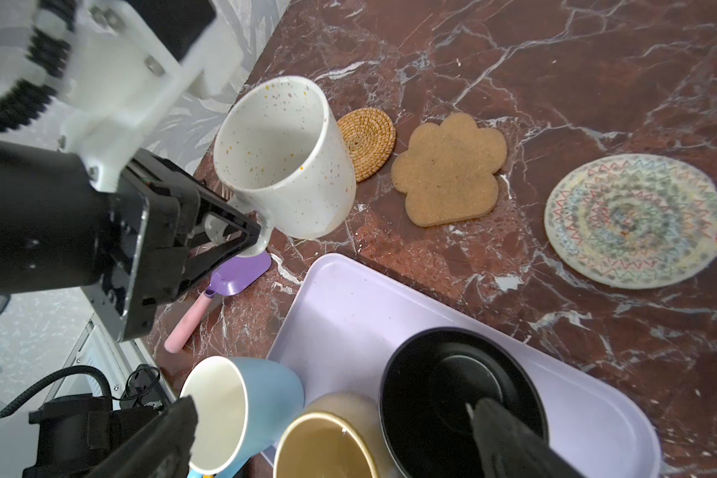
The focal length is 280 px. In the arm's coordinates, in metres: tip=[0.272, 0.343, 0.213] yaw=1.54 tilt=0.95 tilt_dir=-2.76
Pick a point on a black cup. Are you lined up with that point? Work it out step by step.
Black cup: pixel (450, 367)
Where the gripper would land if lowered vertically: (430, 383)
Gap right in the image ≈ 0.018 m
Gap up in the image ≈ 0.013 m
Image right, in the arm's axes = (cos(yaw), sin(yaw)) = (cos(1.54), sin(1.54)) = (0.031, 1.000)
Image up, in the arm's axes = (-sin(yaw), cos(yaw)) = (-1.000, 0.031)
Move = gap right × image right + gap up × image up = 0.018 × (0.031, 1.000) + 0.013 × (-1.000, 0.031) = (-0.012, 0.018) m
New position = tip + move = (0.272, 0.343) + (-0.012, 0.018) = (0.260, 0.361) m
Distance to move = √((-0.012)² + 0.018²) = 0.022 m
Lined up (within 0.02 m)? 0.022 ≥ 0.02, so no
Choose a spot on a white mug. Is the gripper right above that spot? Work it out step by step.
White mug: pixel (281, 158)
Where the gripper would land if lowered vertically: (430, 383)
Gap right in the image ≈ -0.090 m
Gap up in the image ≈ 0.181 m
Image right, in the arm's axes = (cos(yaw), sin(yaw)) = (cos(1.54), sin(1.54)) = (0.031, 1.000)
Image up, in the arm's axes = (-sin(yaw), cos(yaw)) = (-1.000, 0.031)
Move = gap right × image right + gap up × image up = -0.090 × (0.031, 1.000) + 0.181 × (-1.000, 0.031) = (-0.184, -0.084) m
New position = tip + move = (0.272, 0.343) + (-0.184, -0.084) = (0.088, 0.259) m
Distance to move = √((-0.184)² + (-0.084)²) = 0.202 m
Lined up (within 0.02 m)? 0.202 ≥ 0.02, so no
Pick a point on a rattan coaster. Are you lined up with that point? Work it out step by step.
Rattan coaster: pixel (367, 127)
Where the gripper would land if lowered vertically: (430, 383)
Gap right in the image ≈ -0.044 m
Gap up in the image ≈ 0.292 m
Image right, in the arm's axes = (cos(yaw), sin(yaw)) = (cos(1.54), sin(1.54)) = (0.031, 1.000)
Image up, in the arm's axes = (-sin(yaw), cos(yaw)) = (-1.000, 0.031)
Move = gap right × image right + gap up × image up = -0.044 × (0.031, 1.000) + 0.292 × (-1.000, 0.031) = (-0.293, -0.035) m
New position = tip + move = (0.272, 0.343) + (-0.293, -0.035) = (-0.021, 0.308) m
Distance to move = √((-0.293)² + (-0.035)²) = 0.295 m
Lined up (within 0.02 m)? 0.295 ≥ 0.02, so no
